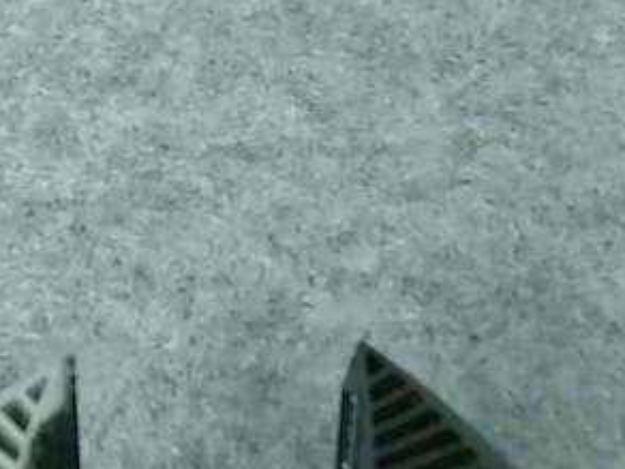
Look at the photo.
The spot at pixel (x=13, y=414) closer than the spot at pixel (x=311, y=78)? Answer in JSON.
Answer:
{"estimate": true}
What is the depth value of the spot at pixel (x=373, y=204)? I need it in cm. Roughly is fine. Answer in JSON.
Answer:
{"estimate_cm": 20}
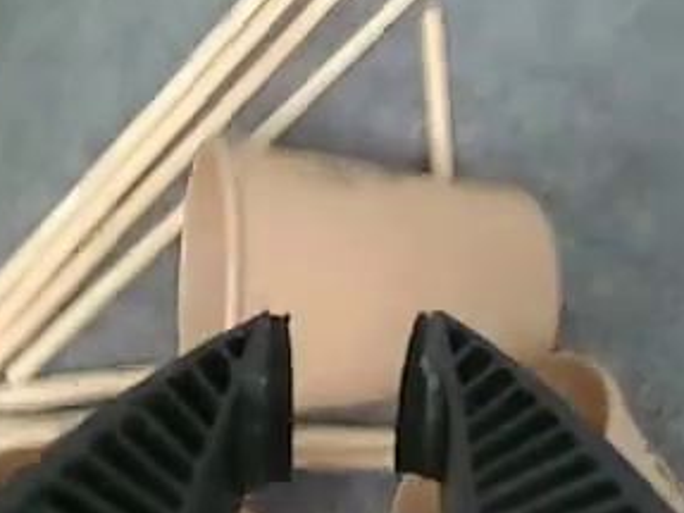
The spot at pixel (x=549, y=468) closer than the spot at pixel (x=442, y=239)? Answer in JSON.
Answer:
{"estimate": true}
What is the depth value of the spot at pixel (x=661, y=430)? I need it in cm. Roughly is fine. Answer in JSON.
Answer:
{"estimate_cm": 34}
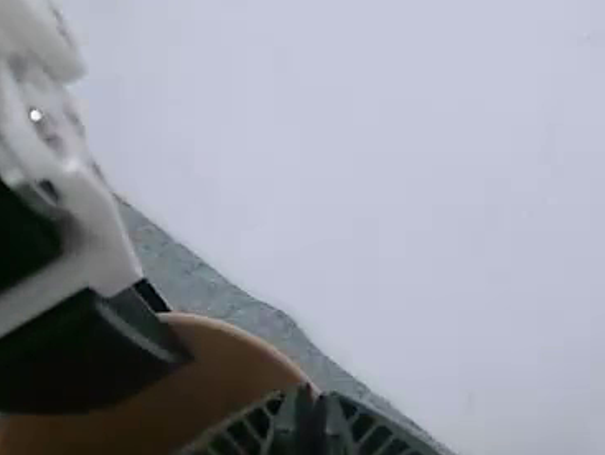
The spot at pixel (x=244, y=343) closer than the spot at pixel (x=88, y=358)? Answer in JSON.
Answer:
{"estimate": false}
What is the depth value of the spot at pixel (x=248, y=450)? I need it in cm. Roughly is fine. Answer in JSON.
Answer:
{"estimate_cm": 11}
